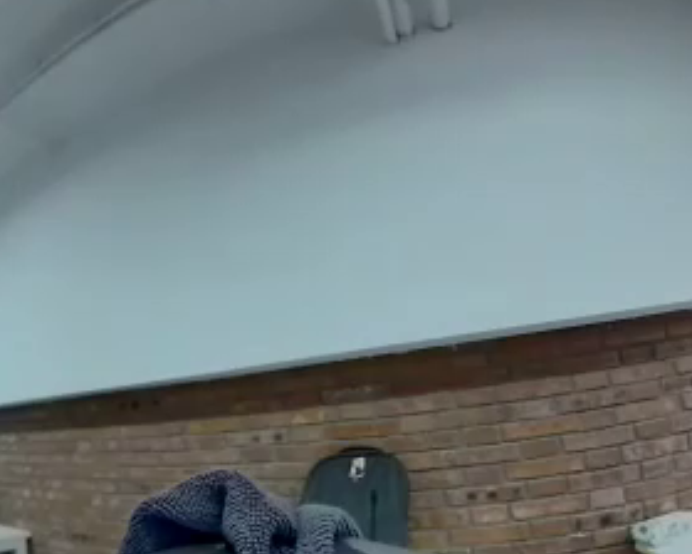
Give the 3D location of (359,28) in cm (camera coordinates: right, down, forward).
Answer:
(8.6, -112.0, 161.0)

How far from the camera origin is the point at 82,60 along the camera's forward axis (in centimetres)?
170.1

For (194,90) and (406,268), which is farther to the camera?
(194,90)

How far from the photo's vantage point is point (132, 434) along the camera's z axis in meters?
1.270

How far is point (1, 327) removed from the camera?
1.525 m

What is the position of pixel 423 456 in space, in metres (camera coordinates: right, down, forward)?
(0.247, 0.525, 1.036)

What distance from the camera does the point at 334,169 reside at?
1.330 meters

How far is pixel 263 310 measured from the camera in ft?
3.877

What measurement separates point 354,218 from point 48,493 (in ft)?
6.099

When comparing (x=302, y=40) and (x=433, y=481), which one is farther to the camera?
(x=302, y=40)

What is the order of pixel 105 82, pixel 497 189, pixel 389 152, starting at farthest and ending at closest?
pixel 105 82 > pixel 389 152 > pixel 497 189

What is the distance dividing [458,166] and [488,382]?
68.9 centimetres

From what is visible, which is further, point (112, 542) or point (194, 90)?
point (194, 90)

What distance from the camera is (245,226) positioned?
132.1 cm

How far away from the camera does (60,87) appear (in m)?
1.777

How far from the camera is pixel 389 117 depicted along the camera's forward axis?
1374 mm

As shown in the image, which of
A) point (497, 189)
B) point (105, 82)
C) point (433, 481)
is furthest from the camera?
point (105, 82)

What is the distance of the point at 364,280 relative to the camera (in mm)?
1149

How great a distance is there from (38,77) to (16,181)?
736 mm

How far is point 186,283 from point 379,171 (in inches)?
30.76

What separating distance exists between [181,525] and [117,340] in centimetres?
147.0

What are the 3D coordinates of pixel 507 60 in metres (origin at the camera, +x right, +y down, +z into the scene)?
(0.644, -0.863, 1.408)

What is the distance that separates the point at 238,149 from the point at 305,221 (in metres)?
0.473
